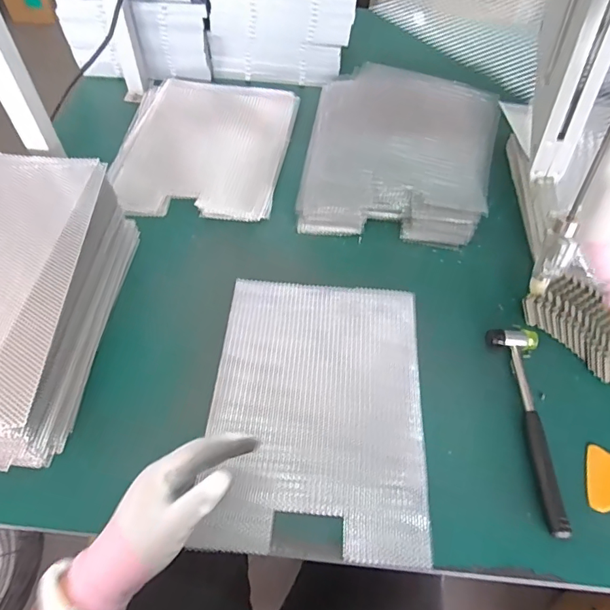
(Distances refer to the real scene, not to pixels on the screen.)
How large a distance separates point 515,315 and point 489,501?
252 millimetres

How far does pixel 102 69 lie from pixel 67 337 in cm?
60.2

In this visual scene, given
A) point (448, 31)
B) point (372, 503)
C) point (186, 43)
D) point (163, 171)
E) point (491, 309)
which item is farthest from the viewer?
point (186, 43)

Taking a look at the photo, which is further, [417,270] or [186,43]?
[186,43]

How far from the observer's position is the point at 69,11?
78.2cm

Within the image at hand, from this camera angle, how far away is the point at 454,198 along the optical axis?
64.5 cm

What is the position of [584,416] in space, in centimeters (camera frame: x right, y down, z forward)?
(34.1, 13.6, 54.6)

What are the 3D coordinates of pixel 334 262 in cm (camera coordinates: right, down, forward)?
(4.3, -6.2, 65.6)

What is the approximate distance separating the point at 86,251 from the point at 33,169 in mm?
118

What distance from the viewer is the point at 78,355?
53.0 centimetres

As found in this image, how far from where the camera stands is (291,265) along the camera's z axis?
0.65 m

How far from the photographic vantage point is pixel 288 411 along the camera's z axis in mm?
531

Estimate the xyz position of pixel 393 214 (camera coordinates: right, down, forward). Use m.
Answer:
(0.133, -0.137, 0.676)

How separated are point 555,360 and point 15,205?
2.255 ft

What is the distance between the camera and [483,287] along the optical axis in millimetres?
639

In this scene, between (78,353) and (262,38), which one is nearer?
(78,353)

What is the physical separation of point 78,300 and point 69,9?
0.58 metres

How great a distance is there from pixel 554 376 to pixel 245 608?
1.665 feet

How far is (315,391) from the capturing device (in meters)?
0.54

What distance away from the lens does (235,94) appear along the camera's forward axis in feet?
2.78

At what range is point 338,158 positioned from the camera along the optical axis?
71.6 centimetres

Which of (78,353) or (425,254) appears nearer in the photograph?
(78,353)

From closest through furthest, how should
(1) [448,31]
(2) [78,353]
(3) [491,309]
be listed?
(1) [448,31] → (2) [78,353] → (3) [491,309]
